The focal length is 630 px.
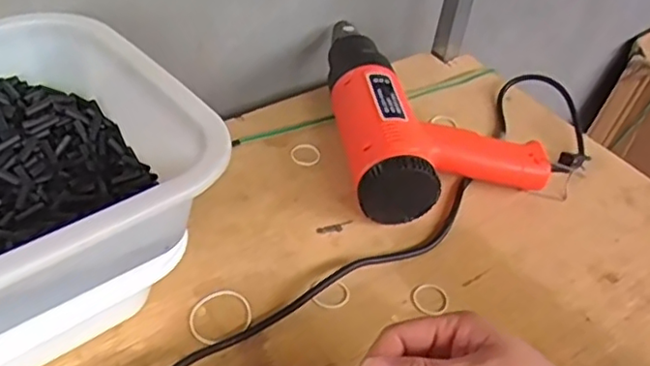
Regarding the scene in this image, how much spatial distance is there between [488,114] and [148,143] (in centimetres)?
40.9

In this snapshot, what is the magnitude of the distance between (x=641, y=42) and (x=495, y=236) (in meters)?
1.02

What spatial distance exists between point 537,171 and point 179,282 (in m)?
0.34

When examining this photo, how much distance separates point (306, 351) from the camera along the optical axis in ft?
1.50

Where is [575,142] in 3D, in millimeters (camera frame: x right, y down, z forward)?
(260, -42, 655)

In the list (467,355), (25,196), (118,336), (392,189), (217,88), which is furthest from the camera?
(217,88)

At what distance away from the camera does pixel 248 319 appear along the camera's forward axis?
0.47 metres

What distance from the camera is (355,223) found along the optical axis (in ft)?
1.82

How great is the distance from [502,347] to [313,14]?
49.4 centimetres

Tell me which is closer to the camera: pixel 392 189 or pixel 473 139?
pixel 392 189

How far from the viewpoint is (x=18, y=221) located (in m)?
0.39

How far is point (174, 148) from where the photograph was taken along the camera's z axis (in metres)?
0.41

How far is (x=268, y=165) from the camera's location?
60.1 centimetres

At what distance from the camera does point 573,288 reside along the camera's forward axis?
1.708 feet

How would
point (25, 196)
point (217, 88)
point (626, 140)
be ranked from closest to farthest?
point (25, 196) < point (217, 88) < point (626, 140)

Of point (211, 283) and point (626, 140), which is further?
point (626, 140)

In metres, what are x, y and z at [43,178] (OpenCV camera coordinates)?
(-0.190, -0.003, 0.425)

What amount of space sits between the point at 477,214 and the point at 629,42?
1.06 m

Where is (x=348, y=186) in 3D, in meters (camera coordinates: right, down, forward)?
(0.022, 0.003, 0.581)

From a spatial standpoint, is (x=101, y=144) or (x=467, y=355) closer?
(x=467, y=355)

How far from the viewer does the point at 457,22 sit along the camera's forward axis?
74.6 cm

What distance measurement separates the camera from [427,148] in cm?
56.3
